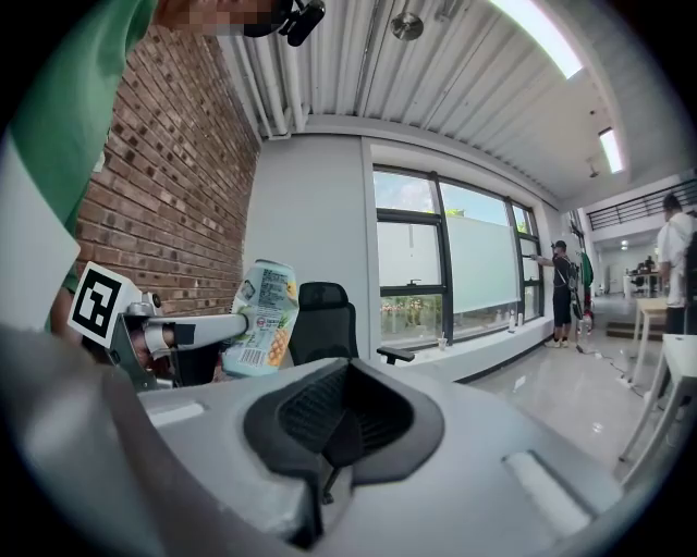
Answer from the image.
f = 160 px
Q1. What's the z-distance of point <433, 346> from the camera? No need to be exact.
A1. 166 cm.

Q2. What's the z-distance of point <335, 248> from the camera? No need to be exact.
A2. 132 cm.

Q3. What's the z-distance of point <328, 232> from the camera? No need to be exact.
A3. 132 cm.

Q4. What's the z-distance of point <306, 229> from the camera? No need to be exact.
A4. 130 cm.

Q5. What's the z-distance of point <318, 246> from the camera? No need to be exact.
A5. 130 cm.

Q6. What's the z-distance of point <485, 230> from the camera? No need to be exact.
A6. 193 cm.

